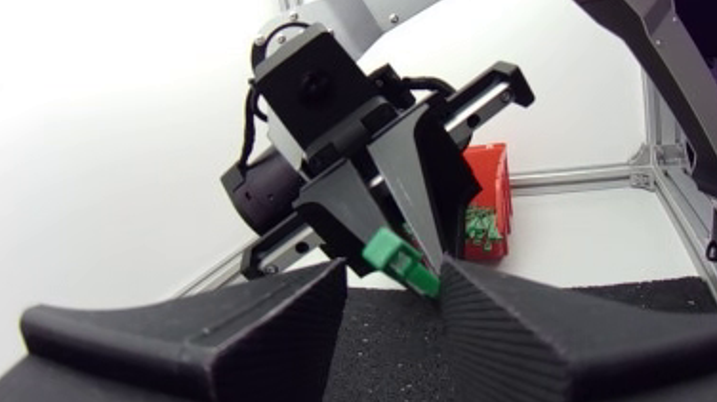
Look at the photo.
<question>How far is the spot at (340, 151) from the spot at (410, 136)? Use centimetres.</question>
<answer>Estimated: 4.0 cm.</answer>
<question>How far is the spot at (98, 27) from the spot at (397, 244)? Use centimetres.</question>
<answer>Estimated: 60.5 cm.</answer>
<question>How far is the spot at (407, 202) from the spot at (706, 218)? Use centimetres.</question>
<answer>Estimated: 55.0 cm.</answer>
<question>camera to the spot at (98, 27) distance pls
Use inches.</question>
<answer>Around 19.4 in.</answer>
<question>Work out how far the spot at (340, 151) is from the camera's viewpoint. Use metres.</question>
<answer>It's roughly 0.195 m from the lens.</answer>
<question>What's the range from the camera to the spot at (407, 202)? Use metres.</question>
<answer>About 0.148 m from the camera.</answer>
